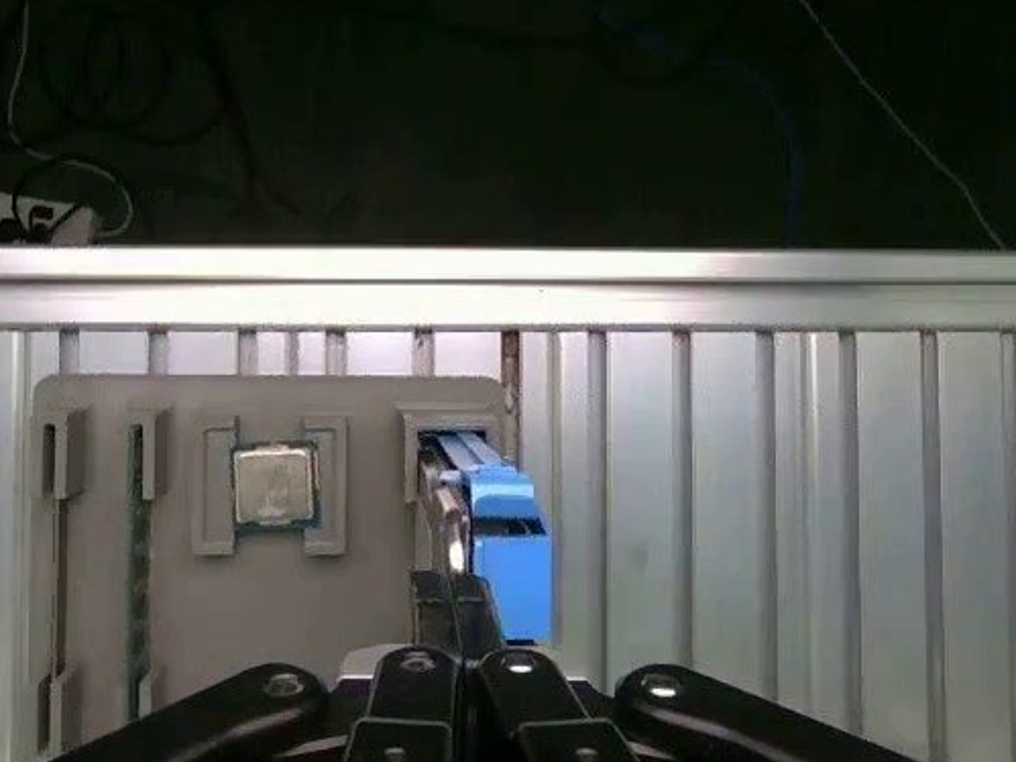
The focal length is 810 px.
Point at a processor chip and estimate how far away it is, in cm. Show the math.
Position in the image: (273, 477)
Edges: (233, 485), (316, 485)
Span in pixels = 316 - 233 = 83 px
Actual span ≈ 3.5 cm
Depth = focal length * actual span / span in pixels = 810 * 3.5 / 83 = 34.2 cm
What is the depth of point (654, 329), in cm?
37.1
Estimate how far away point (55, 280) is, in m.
0.358
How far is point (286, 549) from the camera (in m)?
0.349
